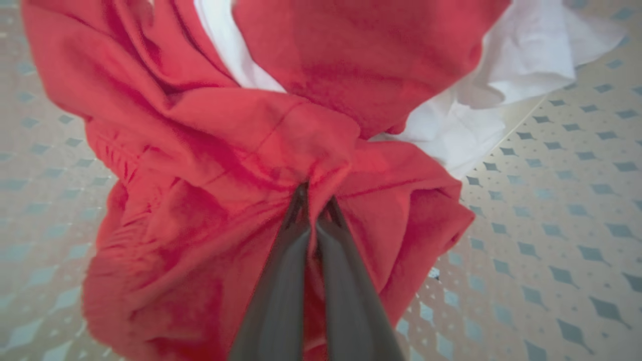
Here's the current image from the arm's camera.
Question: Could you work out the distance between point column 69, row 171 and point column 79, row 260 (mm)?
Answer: 41 mm

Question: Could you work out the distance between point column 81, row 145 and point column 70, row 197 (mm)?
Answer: 27 mm

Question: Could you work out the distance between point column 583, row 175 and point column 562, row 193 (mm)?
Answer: 11 mm

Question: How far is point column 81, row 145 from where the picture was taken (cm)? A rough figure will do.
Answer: 11 cm

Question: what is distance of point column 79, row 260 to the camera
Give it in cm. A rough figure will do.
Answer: 9 cm

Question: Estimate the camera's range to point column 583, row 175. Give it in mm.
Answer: 98 mm

